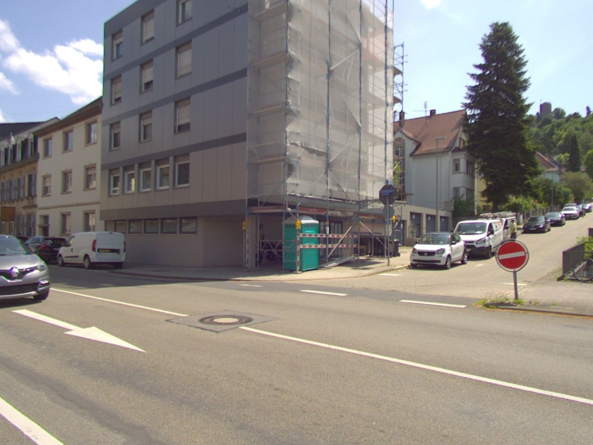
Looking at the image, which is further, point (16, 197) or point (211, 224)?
point (16, 197)

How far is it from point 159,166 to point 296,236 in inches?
407

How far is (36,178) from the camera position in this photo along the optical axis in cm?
3580

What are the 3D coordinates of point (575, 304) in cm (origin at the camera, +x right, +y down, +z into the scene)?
(567, 162, 887)

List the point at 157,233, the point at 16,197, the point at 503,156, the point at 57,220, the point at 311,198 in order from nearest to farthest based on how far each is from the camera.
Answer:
the point at 311,198
the point at 157,233
the point at 57,220
the point at 16,197
the point at 503,156

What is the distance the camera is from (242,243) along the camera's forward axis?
21.2m

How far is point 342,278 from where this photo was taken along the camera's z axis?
15844 millimetres

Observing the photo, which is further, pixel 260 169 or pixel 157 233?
pixel 157 233

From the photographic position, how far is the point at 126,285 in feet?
43.5

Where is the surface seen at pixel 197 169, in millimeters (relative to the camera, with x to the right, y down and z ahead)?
(-4743, -2479, 20613)

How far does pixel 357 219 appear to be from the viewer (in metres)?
20.8

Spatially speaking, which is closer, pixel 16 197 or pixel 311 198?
pixel 311 198

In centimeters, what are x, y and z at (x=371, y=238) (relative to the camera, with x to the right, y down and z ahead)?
(417, 89, 2408)

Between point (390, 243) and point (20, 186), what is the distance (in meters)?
34.4

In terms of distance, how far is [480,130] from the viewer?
47282 mm

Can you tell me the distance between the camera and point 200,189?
67.1 feet

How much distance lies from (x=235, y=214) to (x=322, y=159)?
4419 mm

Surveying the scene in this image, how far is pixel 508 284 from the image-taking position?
45.6ft

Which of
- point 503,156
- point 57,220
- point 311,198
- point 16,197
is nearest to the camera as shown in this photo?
point 311,198

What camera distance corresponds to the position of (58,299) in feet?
33.3

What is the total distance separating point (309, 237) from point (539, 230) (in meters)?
29.0

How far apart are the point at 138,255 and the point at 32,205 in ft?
57.5

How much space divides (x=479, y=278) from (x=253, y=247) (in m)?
9.08
